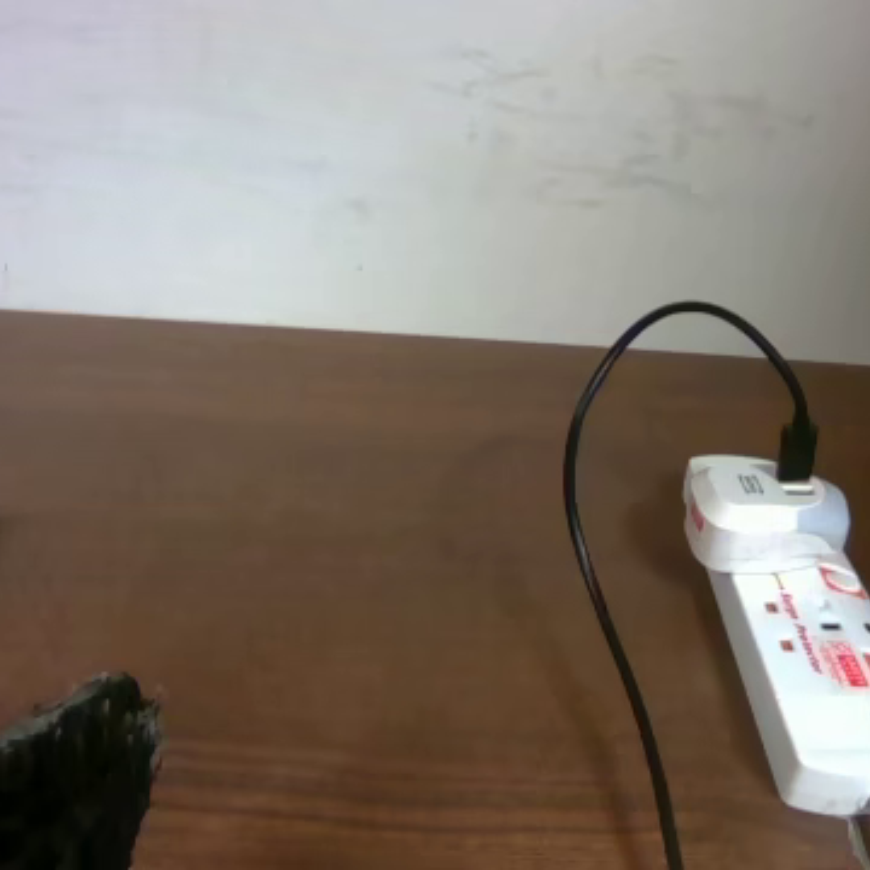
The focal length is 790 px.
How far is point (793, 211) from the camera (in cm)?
58.1
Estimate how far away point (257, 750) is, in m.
0.282
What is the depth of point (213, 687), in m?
0.304
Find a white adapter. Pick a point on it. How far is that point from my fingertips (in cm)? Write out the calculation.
Where the fingertips would meet: at (528, 721), depth ≈ 9.5 cm
White adapter: at (830, 677), depth ≈ 30.0 cm
Forward = object depth - fingertip depth = 30.0 - 9.5 = 20.5 cm
Right of the fingertips ≈ 11.5 cm
Down from the fingertips ≈ 5.9 cm
Total distance = sqrt(forward^2 + right^2 + down^2) = sqrt(20.5^2 + 11.5^2 + 5.9^2) = 24.2 cm
